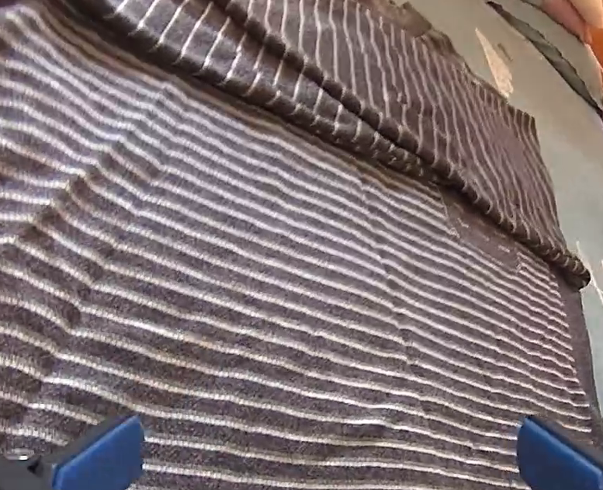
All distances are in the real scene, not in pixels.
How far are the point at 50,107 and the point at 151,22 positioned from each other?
0.095 meters

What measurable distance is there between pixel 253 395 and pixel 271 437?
0.059ft

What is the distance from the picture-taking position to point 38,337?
0.169 meters

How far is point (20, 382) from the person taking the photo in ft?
0.514

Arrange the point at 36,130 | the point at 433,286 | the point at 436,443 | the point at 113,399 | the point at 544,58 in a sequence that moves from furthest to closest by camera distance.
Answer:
the point at 544,58, the point at 433,286, the point at 436,443, the point at 36,130, the point at 113,399

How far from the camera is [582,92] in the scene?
43.97 inches

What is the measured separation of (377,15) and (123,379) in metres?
0.395

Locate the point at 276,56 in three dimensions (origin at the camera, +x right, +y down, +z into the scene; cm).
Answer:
(-1.6, -11.8, 35.0)

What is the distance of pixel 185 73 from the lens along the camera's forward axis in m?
0.294

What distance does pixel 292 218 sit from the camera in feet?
0.960

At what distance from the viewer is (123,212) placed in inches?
8.71

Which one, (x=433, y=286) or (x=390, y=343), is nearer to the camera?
(x=390, y=343)

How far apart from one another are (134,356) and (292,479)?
0.079m

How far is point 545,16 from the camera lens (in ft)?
3.362

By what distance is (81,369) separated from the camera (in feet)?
0.580

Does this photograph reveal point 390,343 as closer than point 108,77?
No

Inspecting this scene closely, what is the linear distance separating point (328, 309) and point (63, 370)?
0.448ft

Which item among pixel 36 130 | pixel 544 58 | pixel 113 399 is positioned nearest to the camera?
pixel 113 399

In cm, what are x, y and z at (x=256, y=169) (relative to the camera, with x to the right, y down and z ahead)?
(-2.3, -3.8, 29.3)

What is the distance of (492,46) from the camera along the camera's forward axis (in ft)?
2.445

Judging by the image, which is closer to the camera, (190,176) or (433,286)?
(190,176)

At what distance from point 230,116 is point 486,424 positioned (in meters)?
0.225

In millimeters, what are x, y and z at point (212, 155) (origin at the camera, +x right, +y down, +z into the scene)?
(-43, -43, 275)
